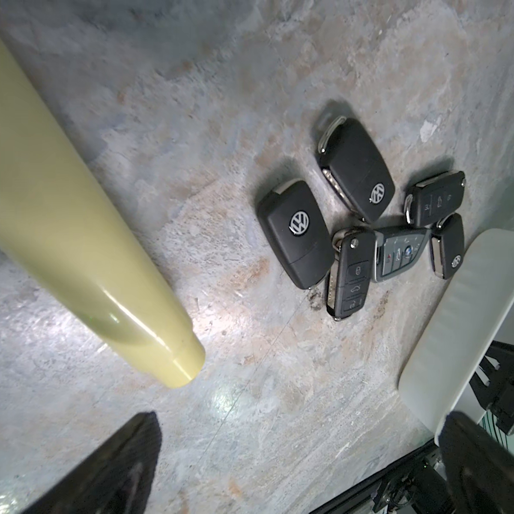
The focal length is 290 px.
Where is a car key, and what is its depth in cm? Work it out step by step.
Position in the image: (355, 241)
Edges: (344, 318), (356, 227)
Size in the image = √((356 - 344)² + (318 - 227)²) = 92 px
True size ≈ 6.4 cm
Distance = focal length × true size / size in the image = 290 × 6.4 / 92 = 20.2 cm
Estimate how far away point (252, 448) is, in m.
0.231
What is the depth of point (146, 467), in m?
0.087
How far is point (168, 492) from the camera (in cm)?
19.5
